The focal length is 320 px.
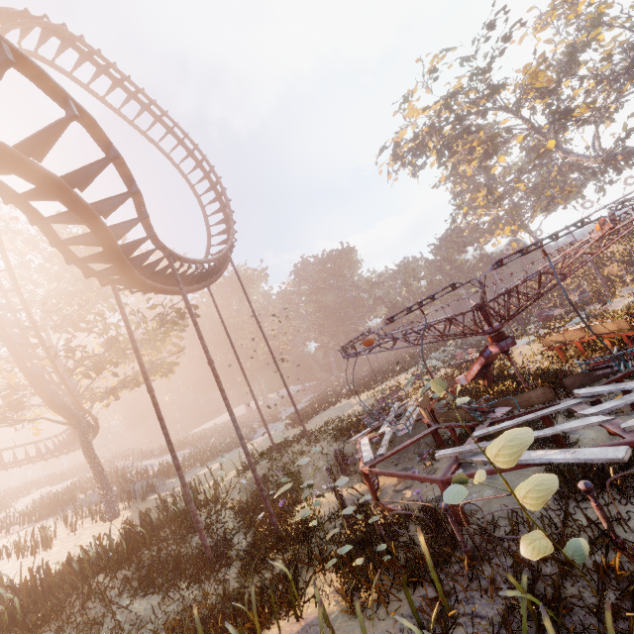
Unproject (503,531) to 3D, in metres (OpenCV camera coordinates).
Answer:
(3.15, 3.61, 5.34)

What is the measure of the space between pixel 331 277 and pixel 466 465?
60536 mm

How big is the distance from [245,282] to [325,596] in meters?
70.5

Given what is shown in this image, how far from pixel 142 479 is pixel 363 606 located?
1147 inches

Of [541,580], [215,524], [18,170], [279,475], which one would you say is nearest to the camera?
[541,580]

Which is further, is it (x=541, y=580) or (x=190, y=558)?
(x=190, y=558)

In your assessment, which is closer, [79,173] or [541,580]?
[541,580]

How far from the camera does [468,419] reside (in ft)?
27.9

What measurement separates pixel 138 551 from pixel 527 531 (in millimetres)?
11459

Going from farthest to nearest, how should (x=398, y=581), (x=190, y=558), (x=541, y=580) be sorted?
1. (x=190, y=558)
2. (x=398, y=581)
3. (x=541, y=580)

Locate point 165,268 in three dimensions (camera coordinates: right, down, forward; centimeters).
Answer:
(-535, -170, 1122)

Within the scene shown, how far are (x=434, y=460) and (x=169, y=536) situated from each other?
29.6ft

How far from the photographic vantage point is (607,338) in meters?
10.6

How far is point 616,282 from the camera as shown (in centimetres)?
2683

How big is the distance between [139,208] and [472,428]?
10.5m

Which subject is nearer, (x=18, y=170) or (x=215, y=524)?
(x=18, y=170)

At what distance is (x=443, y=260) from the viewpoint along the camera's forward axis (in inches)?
2542

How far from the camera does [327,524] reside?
29.8 ft

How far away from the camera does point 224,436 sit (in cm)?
4288

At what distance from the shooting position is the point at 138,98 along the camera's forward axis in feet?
62.9

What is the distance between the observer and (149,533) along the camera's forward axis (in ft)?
32.7

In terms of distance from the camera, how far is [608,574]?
3707mm

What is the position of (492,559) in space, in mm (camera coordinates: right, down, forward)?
(2698, 3716, 4863)
